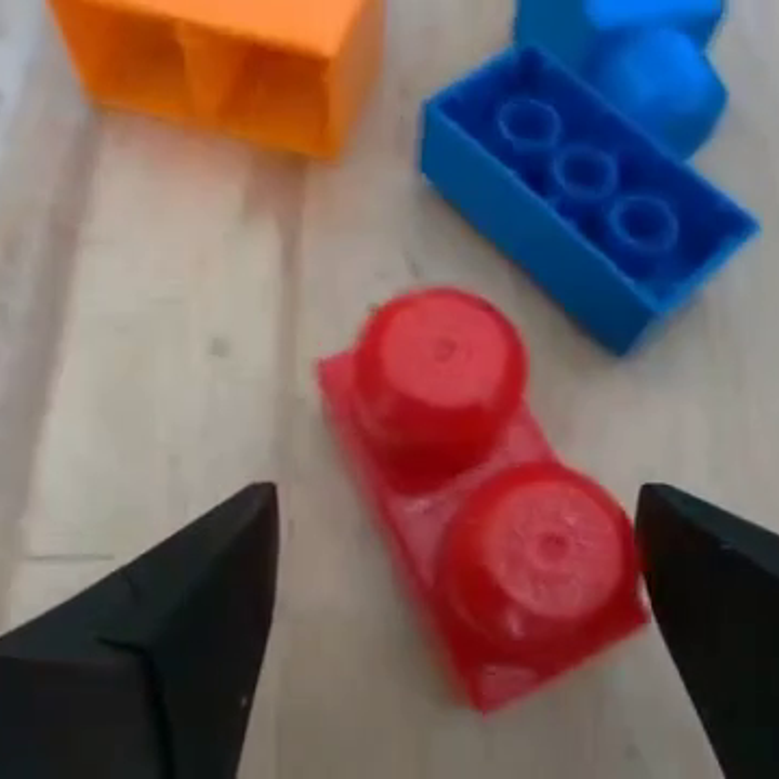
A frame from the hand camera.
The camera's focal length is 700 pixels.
How far must the fingertips go to be at the orange brick seen at (254, 68)? Report lengths in centimetres. Reply in plain English. approx 11.3 cm
Q: how far are the fingertips from the blue brick seen at (596, 213)? Report lengths in centimetres. Reply in plain English. Close to 6.6 cm.
